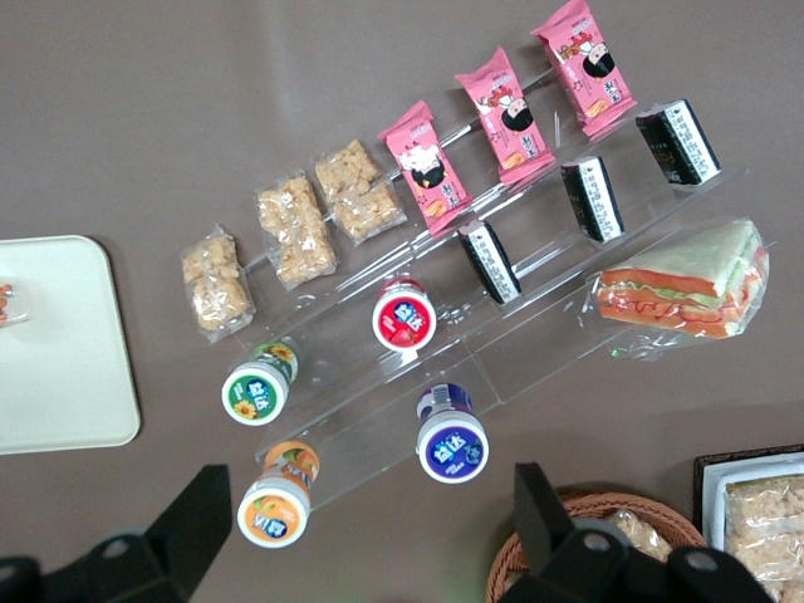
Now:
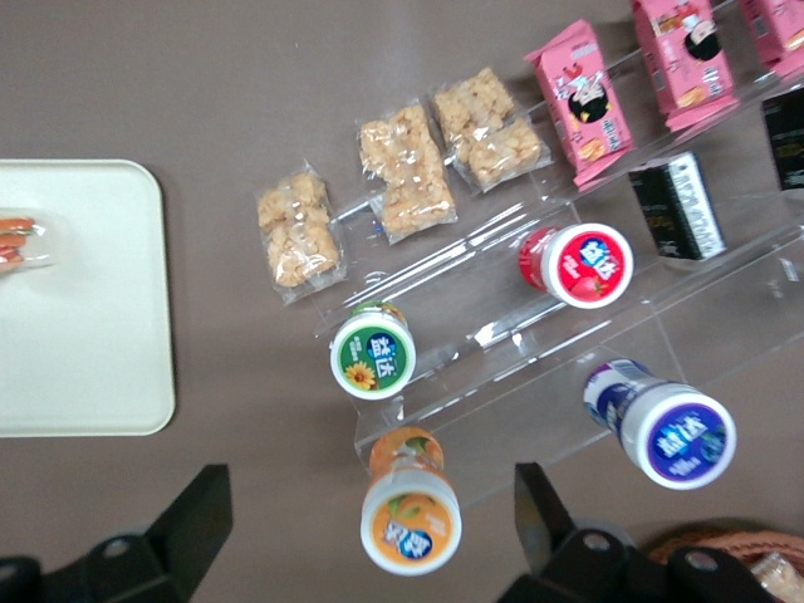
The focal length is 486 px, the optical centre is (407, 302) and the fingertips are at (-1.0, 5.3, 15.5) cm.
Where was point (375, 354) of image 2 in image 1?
[253, 394]
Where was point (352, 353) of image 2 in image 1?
[236, 394]
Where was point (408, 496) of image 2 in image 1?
[266, 497]
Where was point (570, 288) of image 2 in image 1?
[390, 338]
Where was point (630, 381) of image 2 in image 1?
[433, 405]
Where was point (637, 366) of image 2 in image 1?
[451, 389]
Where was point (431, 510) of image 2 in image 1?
[283, 506]
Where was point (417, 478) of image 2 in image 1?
[274, 484]
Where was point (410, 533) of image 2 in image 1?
[271, 521]
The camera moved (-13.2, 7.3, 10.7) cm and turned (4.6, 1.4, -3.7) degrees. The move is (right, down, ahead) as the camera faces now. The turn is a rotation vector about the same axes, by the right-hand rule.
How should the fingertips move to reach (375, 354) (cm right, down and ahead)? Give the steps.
Same point in image 1: (253, 394)
Lens distortion: small
Corrected for the turn = (253, 394) rotated by (-4.6, -1.4, 3.7) degrees = (230, 425)
Disparity in x = 230 - 375 = -145 px
Pixels from centre = 230 - 407 = -177 px
Depth = (focal length * move right - pixels from centre * move ahead) / disparity = (486 * (-13.2) - (-177) * 10.7) / (-145) = (-6415.2 - (-1893.9)) / (-145) = -4521.3 / (-145) = 31.2 cm
Right of the camera = (x - centre x) * depth / focal length = (375 - 407) * 31.2 / 486 = -2.1 cm
Down from the camera = (y - centre y) * depth / focal length = (354 - 302) * 31.2 / 486 = 3.3 cm
From the fingertips = (right, down, depth) - fingertips = (-2.1, 3.3, 31.2) - (-1.0, 5.3, 15.5) = (-1.1, -2.0, 15.7) cm
Between the fingers? no
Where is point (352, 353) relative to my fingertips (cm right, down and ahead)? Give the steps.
Same point in image 1: (236, 394)
Lens distortion: small
Corrected for the turn = (236, 394) rotated by (-4.6, -1.4, 3.7) degrees = (212, 424)
Disparity in x = 212 - 352 = -140 px
Pixels from centre = 212 - 407 = -195 px
Depth = (focal length * move right - pixels from centre * move ahead) / disparity = (486 * (-13.2) - (-195) * 10.7) / (-140) = (-6415.2 - (-2086.5)) / (-140) = -4328.7 / (-140) = 30.9 cm
Right of the camera = (x - centre x) * depth / focal length = (352 - 407) * 30.9 / 486 = -3.5 cm
Down from the camera = (y - centre y) * depth / focal length = (353 - 302) * 30.9 / 486 = 3.2 cm
From the fingertips = (right, down, depth) - fingertips = (-3.5, 3.2, 30.9) - (-1.0, 5.3, 15.5) = (-2.5, -2.1, 15.4) cm
Between the fingers? no
